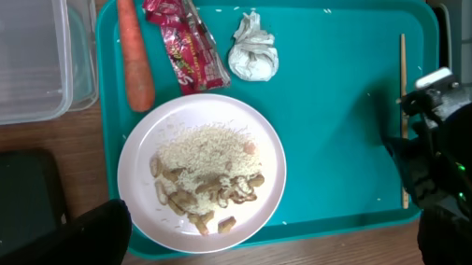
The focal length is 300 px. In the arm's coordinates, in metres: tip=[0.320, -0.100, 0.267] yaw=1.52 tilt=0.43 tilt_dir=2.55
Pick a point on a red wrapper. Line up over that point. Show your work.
Red wrapper: pixel (169, 8)
Spot straight below the gripper: (221, 118)
Gap right in the image ≈ -0.052 m
Gap up in the image ≈ 0.114 m
Image right, in the arm's axes = (cos(yaw), sin(yaw)) = (cos(1.52), sin(1.52)) = (0.051, 0.999)
Image up, in the arm's axes = (-sin(yaw), cos(yaw)) = (-0.999, 0.051)
Move = gap right × image right + gap up × image up = -0.052 × (0.051, 0.999) + 0.114 × (-0.999, 0.051) = (-0.117, -0.046) m
New position = tip + move = (0.320, -0.100) + (-0.117, -0.046) = (0.203, -0.146) m
Distance to move = √((-0.117)² + (-0.046)²) = 0.126 m
Already lined up (within 0.02 m)? 0.126 ≥ 0.02, so no
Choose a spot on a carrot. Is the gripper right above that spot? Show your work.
Carrot: pixel (136, 67)
Spot straight below the gripper: (221, 118)
Gap right in the image ≈ -0.086 m
Gap up in the image ≈ 0.056 m
Image right, in the arm's axes = (cos(yaw), sin(yaw)) = (cos(1.52), sin(1.52)) = (0.051, 0.999)
Image up, in the arm's axes = (-sin(yaw), cos(yaw)) = (-0.999, 0.051)
Move = gap right × image right + gap up × image up = -0.086 × (0.051, 0.999) + 0.056 × (-0.999, 0.051) = (-0.060, -0.083) m
New position = tip + move = (0.320, -0.100) + (-0.060, -0.083) = (0.260, -0.183) m
Distance to move = √((-0.060)² + (-0.083)²) = 0.102 m
Lined up (within 0.02 m)? 0.102 ≥ 0.02, so no
